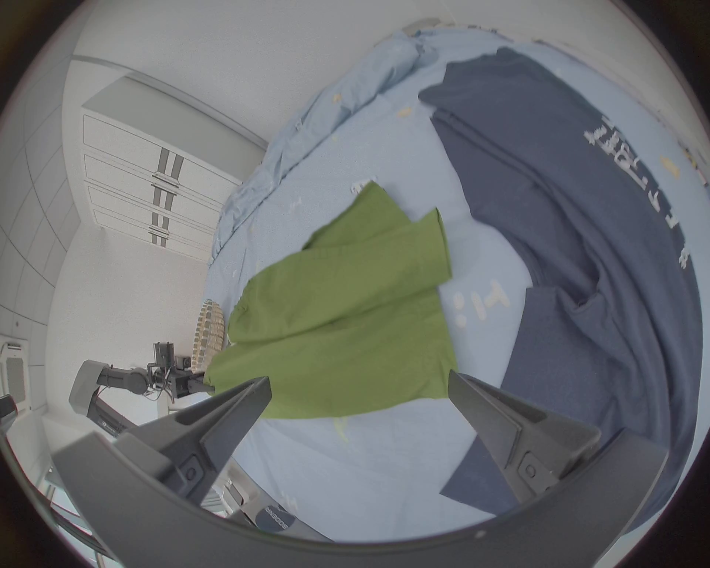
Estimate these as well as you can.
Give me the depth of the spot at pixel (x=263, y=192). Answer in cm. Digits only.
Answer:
65.2
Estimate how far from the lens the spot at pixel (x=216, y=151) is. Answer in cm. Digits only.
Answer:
101.2
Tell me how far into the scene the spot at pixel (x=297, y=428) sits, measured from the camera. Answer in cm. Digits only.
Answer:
24.6
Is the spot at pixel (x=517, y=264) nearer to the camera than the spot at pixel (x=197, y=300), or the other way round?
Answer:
spot at pixel (x=517, y=264)
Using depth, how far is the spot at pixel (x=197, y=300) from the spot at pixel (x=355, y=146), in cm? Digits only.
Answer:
304.4
